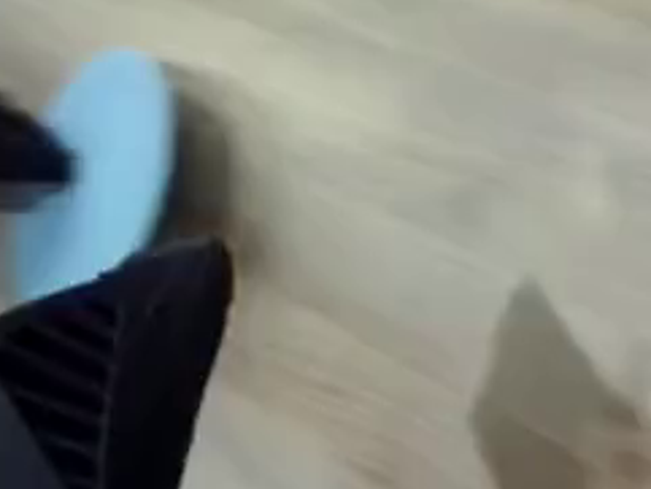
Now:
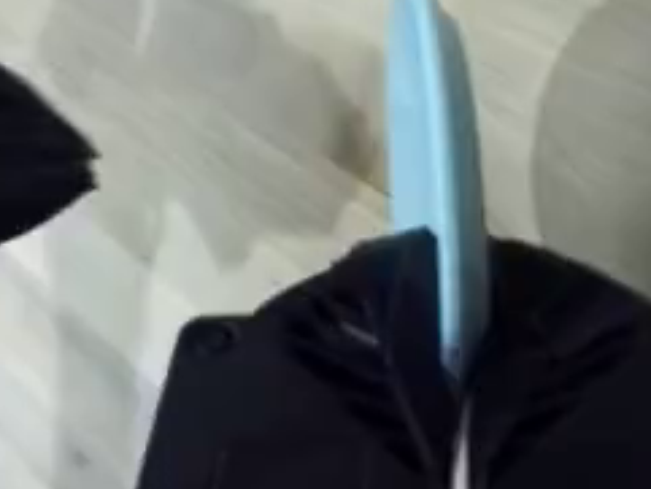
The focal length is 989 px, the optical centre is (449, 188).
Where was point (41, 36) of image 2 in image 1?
out of view
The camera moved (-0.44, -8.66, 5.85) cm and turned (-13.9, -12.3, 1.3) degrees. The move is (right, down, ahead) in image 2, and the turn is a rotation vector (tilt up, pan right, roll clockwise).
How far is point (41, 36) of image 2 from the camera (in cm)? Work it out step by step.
Same point in image 1: out of view, so can't triangulate
Depth ≈ 46.8 cm
